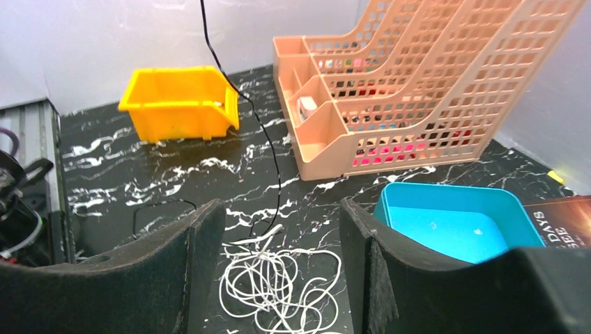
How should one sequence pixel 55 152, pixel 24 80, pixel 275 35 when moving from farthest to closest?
pixel 275 35 > pixel 24 80 > pixel 55 152

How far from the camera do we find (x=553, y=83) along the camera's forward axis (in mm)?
497

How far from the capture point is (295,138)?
0.491 metres

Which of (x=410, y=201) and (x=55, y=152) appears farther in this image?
(x=55, y=152)

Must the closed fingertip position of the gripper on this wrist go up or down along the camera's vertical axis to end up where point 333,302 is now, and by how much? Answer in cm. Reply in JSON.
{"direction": "down", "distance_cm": 13.6}

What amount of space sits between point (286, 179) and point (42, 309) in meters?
0.433

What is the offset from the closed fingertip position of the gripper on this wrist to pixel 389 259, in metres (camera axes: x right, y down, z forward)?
(0.030, 0.004, -0.077)

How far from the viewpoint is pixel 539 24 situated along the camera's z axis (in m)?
0.357

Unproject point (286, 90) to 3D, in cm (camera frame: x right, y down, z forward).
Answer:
(-1.9, -16.2, 61.9)

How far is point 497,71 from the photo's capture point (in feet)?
1.308

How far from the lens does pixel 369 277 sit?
0.293 ft

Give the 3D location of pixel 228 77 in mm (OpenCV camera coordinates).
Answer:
(-150, -208, 676)

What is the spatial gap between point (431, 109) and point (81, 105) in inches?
26.86

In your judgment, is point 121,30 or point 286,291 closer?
point 286,291

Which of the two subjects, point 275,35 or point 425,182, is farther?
point 275,35

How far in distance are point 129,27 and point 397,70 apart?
0.512 metres

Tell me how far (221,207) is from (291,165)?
36.0cm

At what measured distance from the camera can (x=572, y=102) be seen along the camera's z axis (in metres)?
0.484

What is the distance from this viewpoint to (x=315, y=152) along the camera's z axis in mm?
521

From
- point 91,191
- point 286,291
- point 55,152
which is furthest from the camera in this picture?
point 55,152

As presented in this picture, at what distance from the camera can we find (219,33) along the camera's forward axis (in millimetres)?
659

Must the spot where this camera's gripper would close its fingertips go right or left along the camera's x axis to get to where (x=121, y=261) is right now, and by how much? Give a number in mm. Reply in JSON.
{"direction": "left", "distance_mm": 34}

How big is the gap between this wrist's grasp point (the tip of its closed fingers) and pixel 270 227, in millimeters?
274

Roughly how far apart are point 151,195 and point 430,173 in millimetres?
442

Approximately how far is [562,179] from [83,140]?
2.715 ft

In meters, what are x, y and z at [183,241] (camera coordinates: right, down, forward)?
(-0.035, 0.022, 0.093)

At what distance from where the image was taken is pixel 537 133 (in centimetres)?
53.8
